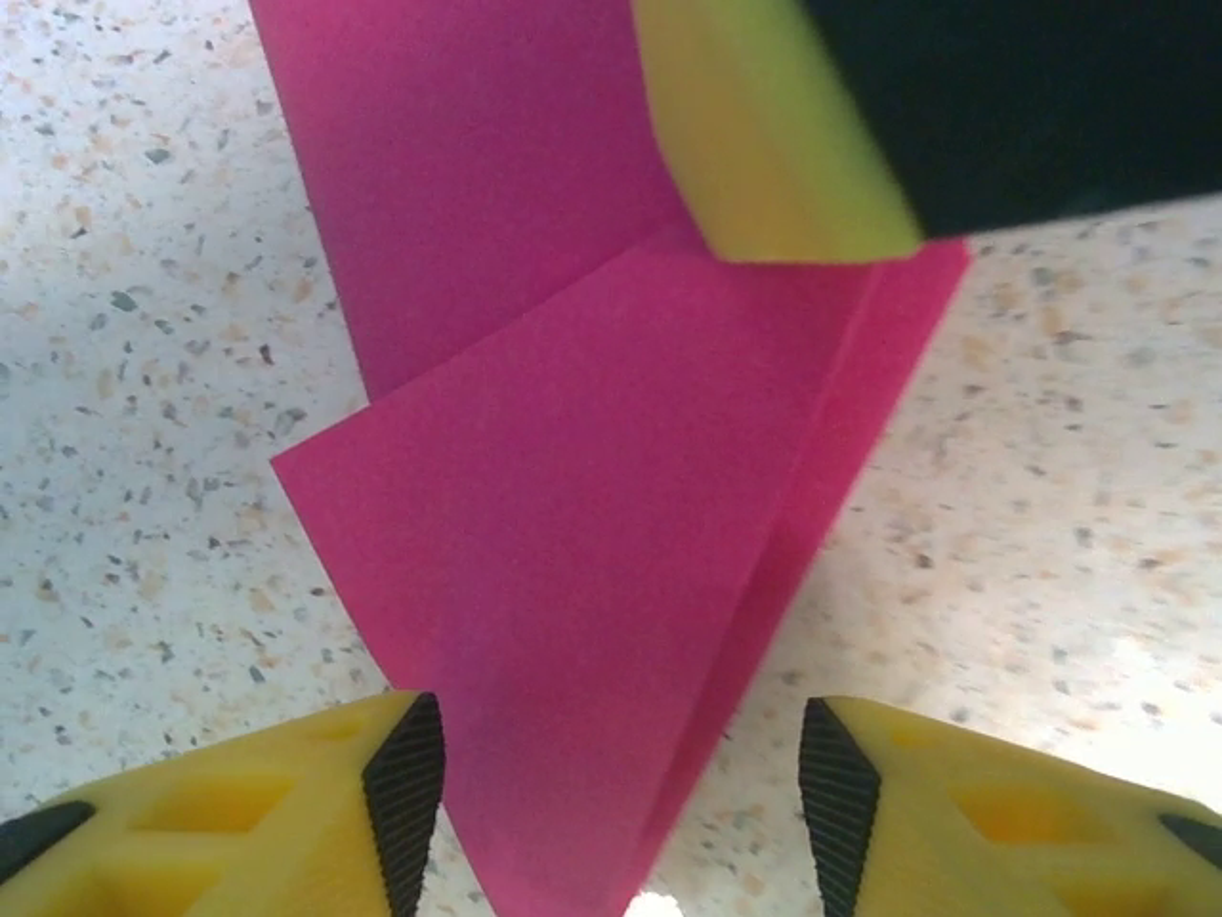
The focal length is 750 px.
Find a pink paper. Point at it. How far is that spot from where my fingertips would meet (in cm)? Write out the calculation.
Where the fingertips would meet: pixel (621, 730), depth ~ 9.3 cm
Pink paper: pixel (566, 524), depth ~ 11.1 cm
Ahead = object depth - fingertip depth = 11.1 - 9.3 = 1.8 cm
Right of the fingertips ~ -0.8 cm
Down from the fingertips ~ -2.4 cm
Straight-line distance = sqrt(ahead**2 + right**2 + down**2) = sqrt(1.8**2 + (-0.8)**2 + (-2.4)**2) = 3.1 cm
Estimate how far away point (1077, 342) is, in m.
0.11
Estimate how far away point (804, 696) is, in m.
0.11
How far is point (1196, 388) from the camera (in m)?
0.10
